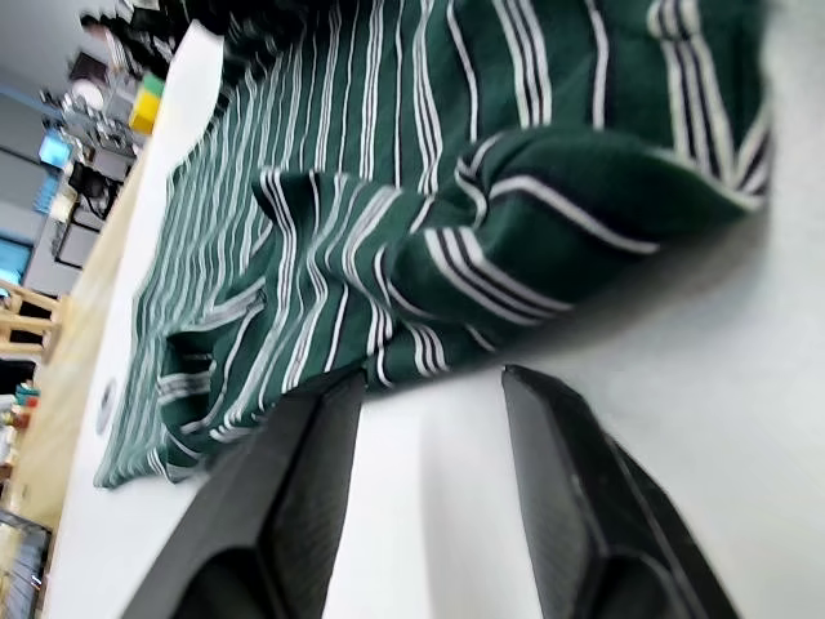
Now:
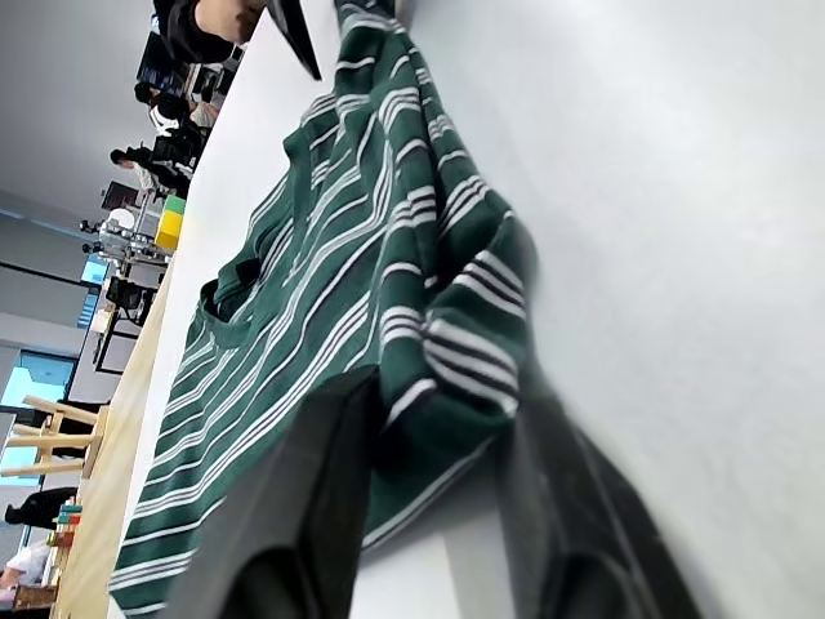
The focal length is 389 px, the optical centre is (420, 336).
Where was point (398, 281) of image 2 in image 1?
moved
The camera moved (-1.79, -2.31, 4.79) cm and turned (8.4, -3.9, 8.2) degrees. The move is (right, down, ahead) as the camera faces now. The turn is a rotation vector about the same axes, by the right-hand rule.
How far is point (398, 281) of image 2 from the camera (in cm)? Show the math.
Match in image 1: it moved, so can't triangulate
Estimated depth ≈ 9.9 cm
